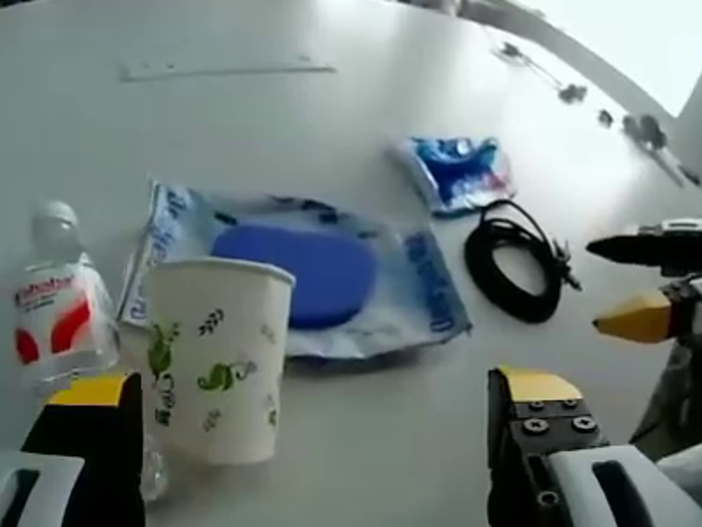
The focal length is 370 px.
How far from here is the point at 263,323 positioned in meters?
0.145

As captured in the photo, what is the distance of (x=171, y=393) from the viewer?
0.419ft

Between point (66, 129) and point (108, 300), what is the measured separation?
9.11 inches

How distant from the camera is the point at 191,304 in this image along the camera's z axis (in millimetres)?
136

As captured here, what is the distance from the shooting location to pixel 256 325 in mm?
142

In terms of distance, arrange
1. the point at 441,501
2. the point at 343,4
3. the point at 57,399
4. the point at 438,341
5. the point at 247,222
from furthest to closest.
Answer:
the point at 343,4
the point at 247,222
the point at 438,341
the point at 441,501
the point at 57,399

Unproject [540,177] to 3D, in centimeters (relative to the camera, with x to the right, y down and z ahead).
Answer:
(26.6, -11.0, 46.3)

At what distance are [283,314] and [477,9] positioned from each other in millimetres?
2455

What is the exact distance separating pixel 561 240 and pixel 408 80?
344mm

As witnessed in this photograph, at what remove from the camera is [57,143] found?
0.825 ft

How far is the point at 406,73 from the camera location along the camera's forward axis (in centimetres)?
56.0

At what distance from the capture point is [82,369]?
12.1cm

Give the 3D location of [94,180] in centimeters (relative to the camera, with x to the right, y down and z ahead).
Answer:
(-20.3, -6.2, 24.2)

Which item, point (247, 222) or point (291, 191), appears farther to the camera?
point (291, 191)

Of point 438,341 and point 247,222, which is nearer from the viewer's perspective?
point 438,341

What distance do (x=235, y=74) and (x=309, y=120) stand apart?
0.129 metres

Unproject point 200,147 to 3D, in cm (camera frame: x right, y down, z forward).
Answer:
(-13.3, -10.2, 30.2)

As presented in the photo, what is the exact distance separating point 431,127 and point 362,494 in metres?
0.414

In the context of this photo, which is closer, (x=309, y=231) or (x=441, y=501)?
(x=441, y=501)

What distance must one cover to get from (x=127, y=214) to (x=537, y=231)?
0.389 m

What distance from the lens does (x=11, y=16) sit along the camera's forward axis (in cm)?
40.5

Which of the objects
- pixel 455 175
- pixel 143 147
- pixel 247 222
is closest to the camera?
pixel 247 222

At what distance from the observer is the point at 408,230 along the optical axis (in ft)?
0.958
